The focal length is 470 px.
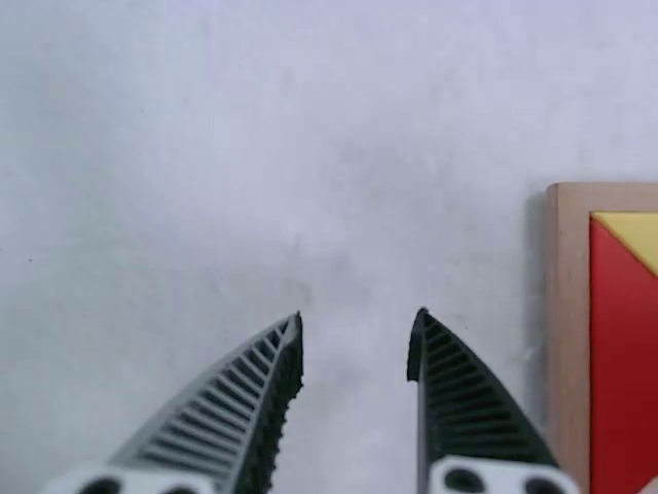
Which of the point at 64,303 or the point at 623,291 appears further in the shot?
the point at 64,303

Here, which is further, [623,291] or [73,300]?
[73,300]

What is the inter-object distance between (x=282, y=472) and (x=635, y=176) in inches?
5.87

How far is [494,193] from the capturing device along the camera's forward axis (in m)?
0.152

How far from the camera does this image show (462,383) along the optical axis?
0.105m

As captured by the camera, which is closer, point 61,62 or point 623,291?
point 623,291

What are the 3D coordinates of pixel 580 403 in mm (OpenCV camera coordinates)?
(79, 49, 141)

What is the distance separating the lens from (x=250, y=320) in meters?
0.156

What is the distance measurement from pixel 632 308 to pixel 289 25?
13.9 cm

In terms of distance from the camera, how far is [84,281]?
0.526ft

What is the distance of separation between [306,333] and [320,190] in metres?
0.048

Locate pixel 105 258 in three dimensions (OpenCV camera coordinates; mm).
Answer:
(-72, 6, 160)

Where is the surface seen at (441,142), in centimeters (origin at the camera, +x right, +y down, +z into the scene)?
(4.0, -3.2, 15.3)

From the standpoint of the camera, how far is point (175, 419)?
9.3cm

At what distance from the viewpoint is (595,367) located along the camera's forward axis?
0.463ft

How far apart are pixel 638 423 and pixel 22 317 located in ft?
0.662

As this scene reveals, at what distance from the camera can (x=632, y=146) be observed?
0.492ft

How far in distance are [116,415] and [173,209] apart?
7.2 cm

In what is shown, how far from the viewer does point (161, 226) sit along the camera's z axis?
0.159 meters

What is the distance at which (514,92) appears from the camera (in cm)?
15.2

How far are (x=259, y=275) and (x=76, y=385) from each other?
73 mm
